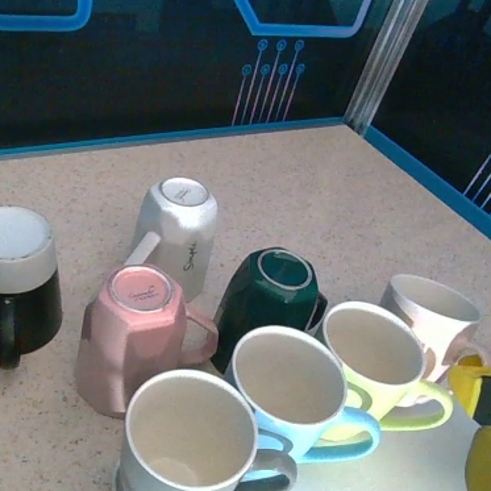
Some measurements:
In a copy of this image mirrored top-to-bottom, is the pink mug at pixel (138, 316) to the right or left of the blue mug at pixel (290, 379)?
[a] right
[b] left
[b] left

If the pink mug at pixel (138, 316) were pushed directly toward the centre of the photo, which way would it move in the image, right or left?
[a] right
[b] left
[a] right

If the gripper moved right, as seen from its wrist camera, would that carry it toward the dark mug at pixel (9, 261)?
[a] no
[b] yes
[a] no

Seen from the camera, which direction should I sweep my arm to get from the blue mug at pixel (290, 379) over to the pale mug at pixel (378, 350): right or left?
[a] right
[b] left
[a] right

Poking the dark mug at pixel (9, 261) so it drifts toward the pale mug at pixel (378, 350): right or left side, as the camera sees it?
[a] left
[b] right
[a] left

If the photo were flipped upside down, which of the dark mug at pixel (9, 261) or the pale mug at pixel (378, 350) would end up nearer the top edge?
[a] the pale mug
[b] the dark mug
[a] the pale mug

